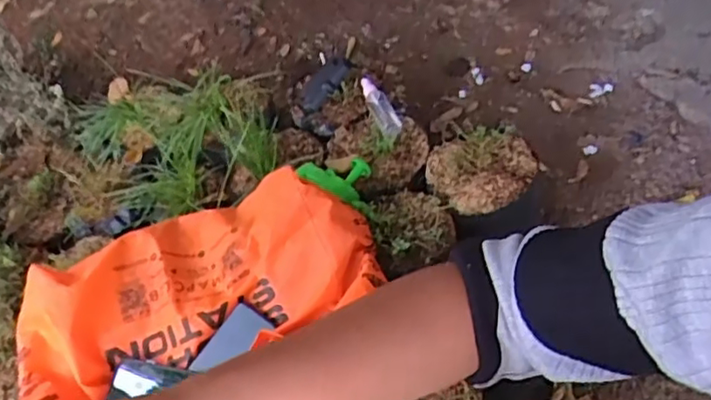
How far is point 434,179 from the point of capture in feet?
2.849

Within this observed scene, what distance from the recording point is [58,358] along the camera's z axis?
770 millimetres

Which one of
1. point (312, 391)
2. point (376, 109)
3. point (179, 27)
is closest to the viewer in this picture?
point (312, 391)

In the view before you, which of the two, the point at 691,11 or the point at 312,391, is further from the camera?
the point at 691,11

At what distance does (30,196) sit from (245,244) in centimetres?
49.5

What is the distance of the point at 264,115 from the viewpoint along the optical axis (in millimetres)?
986

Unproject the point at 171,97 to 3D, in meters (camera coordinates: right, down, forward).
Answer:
(-0.309, -0.173, 1.080)

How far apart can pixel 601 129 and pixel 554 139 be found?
0.282 feet

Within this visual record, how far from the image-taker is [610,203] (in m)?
0.974

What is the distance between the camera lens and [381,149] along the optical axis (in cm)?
90.3

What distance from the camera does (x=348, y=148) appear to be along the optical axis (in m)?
0.950

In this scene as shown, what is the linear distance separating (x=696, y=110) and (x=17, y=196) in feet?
3.715

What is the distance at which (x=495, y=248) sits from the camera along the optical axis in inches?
15.27

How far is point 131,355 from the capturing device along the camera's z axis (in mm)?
794

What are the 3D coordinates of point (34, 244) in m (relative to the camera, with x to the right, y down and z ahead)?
(-0.534, 0.075, 1.069)

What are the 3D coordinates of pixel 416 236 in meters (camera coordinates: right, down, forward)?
(0.076, 0.045, 0.805)

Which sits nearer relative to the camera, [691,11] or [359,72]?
[359,72]

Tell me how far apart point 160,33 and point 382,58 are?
518mm

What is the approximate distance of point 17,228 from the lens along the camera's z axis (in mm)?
1054

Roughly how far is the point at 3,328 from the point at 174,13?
2.587 feet

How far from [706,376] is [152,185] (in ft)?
2.736

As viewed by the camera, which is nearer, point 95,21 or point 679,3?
point 679,3

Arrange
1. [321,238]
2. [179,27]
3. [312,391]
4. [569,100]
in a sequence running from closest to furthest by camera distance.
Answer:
[312,391], [321,238], [569,100], [179,27]
